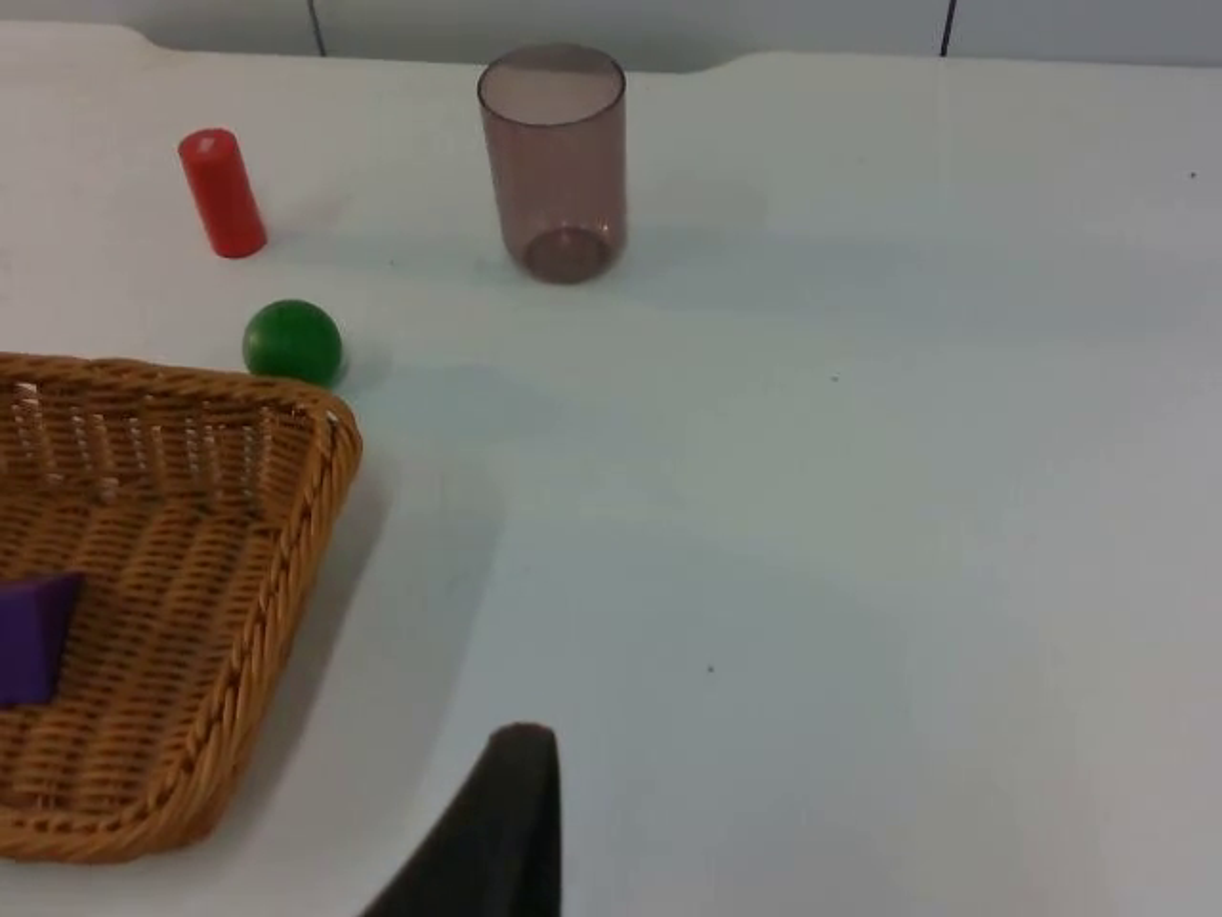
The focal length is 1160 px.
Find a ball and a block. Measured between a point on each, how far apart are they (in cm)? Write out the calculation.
Ball: pixel (291, 339), depth ≈ 53.2 cm
Block: pixel (35, 606), depth ≈ 43.1 cm
Difference in the image plane ≈ 13.0 cm
Depth difference = 53.2 − 43.1 = 10.1 cm
Straight-line distance = √(difference in the image plane² + depth difference²) = √(13.0² + 10.1²) = 16.5 cm
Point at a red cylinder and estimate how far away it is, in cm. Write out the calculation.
Position in the image: (210, 153)
Opposite edges: (202, 130), (244, 256)
Size in pixels = √((244 − 202)² + (256 − 130)²) = 133 px
True size ≈ 6.7 cm
Depth = focal length × true size ÷ size in pixels = 1160 × 6.7 ÷ 133 = 58.4 cm
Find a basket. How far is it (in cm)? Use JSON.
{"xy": [188, 488], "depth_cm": 49.5}
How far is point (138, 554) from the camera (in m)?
0.485
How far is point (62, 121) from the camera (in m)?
0.732
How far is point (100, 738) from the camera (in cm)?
42.9
